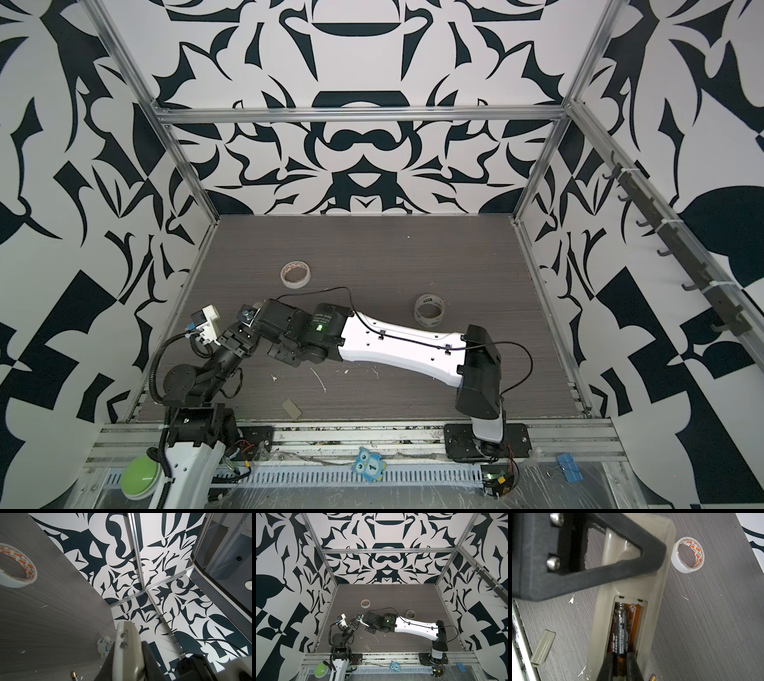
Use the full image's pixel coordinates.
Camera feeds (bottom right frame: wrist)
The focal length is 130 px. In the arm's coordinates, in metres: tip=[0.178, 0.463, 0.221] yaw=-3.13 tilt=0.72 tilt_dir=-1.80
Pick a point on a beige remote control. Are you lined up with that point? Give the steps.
Beige remote control: at (643, 578)
Where the gripper would land if lowered straight down: (599, 630)
Offset right in the image ~ 0.015 m
Offset up in the image ~ 0.051 m
Image right, in the arm's axes = (cos(yaw), sin(yaw)) = (cos(-3.13), sin(-3.13)) = (-1.000, -0.012)
Image up, in the arm's axes = (-sin(yaw), cos(yaw)) = (0.012, -1.000)
Move = offset right * image right + offset up * image up = 0.015 * (-1.000, -0.012) + 0.051 * (0.012, -1.000) = (-0.014, -0.051) m
Goal = tip + move = (0.178, 0.463) + (-0.014, -0.051) = (0.164, 0.412) m
Distance to move = sqrt((-0.014)**2 + (-0.051)**2) = 0.053 m
Lined up (within 0.02 m)? 0.053 >= 0.02, so no
